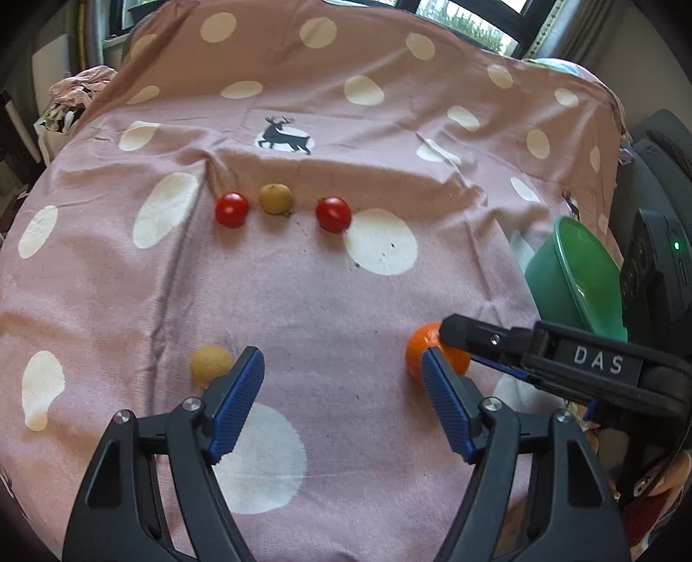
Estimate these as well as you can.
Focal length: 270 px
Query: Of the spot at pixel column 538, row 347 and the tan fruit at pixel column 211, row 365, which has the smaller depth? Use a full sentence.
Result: Between the spot at pixel column 538, row 347 and the tan fruit at pixel column 211, row 365, the one more in the foreground is the spot at pixel column 538, row 347.
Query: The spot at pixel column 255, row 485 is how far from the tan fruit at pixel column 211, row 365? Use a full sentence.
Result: The distance of the tan fruit at pixel column 211, row 365 from the spot at pixel column 255, row 485 is about 7.1 cm.
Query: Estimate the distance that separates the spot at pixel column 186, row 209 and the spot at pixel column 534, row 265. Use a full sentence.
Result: The Euclidean distance from the spot at pixel column 186, row 209 to the spot at pixel column 534, row 265 measures 29.7 cm.
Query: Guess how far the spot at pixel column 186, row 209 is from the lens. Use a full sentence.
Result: The camera is separated from the spot at pixel column 186, row 209 by 15.3 cm.
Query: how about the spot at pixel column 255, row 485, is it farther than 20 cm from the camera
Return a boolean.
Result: false
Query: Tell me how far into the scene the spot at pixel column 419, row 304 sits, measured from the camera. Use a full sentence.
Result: The camera's distance to the spot at pixel column 419, row 304 comes out to 19.4 cm.
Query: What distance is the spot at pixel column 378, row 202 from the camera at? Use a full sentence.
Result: The camera sees the spot at pixel column 378, row 202 at a depth of 23.4 cm.
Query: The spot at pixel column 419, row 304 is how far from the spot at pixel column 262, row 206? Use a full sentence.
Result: The direct distance between the spot at pixel column 262, row 206 and the spot at pixel column 419, row 304 works out to 14.3 cm.
